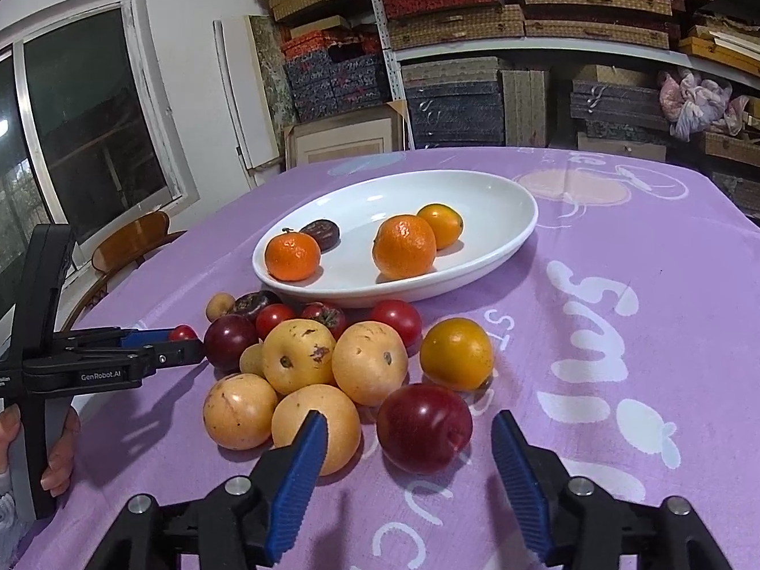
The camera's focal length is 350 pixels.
- What does the dark red plum measure across?
- Roughly 3.9 cm.
- Guess how far the dark red plum is from the lens.
- About 13.1 cm.
